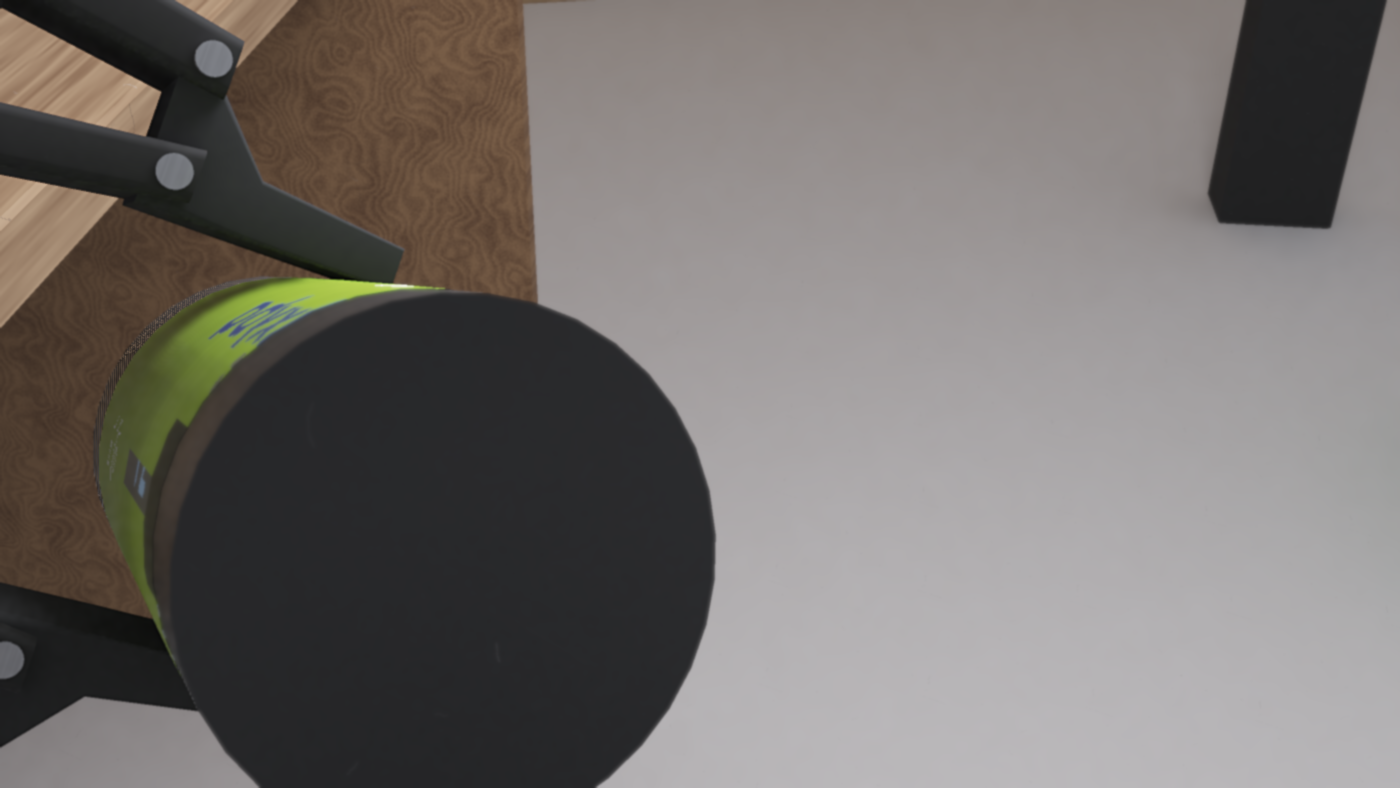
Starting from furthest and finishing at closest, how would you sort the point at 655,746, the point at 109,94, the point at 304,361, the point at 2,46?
1. the point at 655,746
2. the point at 2,46
3. the point at 109,94
4. the point at 304,361

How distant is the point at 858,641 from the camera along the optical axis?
165.2 centimetres

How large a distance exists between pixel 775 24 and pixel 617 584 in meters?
3.087

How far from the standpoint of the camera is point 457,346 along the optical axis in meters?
0.154

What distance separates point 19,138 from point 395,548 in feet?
0.269

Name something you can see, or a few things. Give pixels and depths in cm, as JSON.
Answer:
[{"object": "bottle", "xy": [407, 532], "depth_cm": 15.3}]

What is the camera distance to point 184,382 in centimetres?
17.7

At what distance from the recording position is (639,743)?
0.540ft

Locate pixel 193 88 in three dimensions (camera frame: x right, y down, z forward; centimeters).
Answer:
(-6.4, -3.9, 20.6)

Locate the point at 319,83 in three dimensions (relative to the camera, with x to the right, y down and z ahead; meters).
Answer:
(-0.285, -0.232, 1.215)

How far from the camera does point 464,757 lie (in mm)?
157

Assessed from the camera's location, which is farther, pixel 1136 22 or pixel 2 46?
pixel 1136 22

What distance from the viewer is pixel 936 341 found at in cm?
215.3

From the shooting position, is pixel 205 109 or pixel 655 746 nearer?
pixel 205 109

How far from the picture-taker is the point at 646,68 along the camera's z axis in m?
2.957

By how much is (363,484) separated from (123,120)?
0.454 m

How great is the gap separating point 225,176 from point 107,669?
65 millimetres

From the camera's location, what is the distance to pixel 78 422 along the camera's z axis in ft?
4.627
